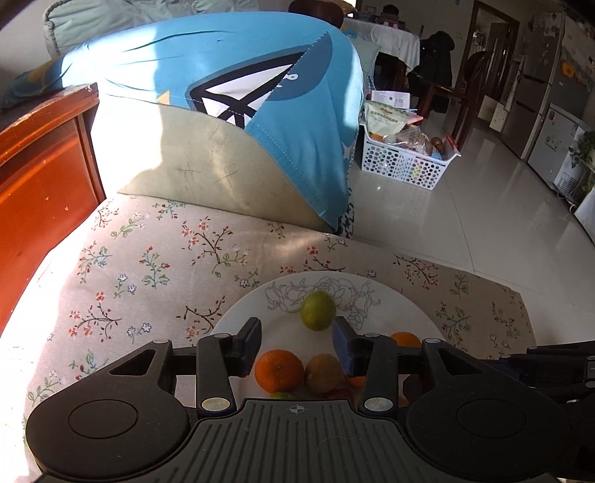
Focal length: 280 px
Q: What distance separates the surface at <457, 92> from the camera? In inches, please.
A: 54.9
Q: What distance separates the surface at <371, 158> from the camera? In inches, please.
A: 42.2
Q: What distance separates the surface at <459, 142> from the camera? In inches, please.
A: 62.5
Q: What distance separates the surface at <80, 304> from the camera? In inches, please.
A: 7.9
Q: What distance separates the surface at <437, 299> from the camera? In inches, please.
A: 10.0
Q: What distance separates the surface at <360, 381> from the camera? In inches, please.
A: 7.0
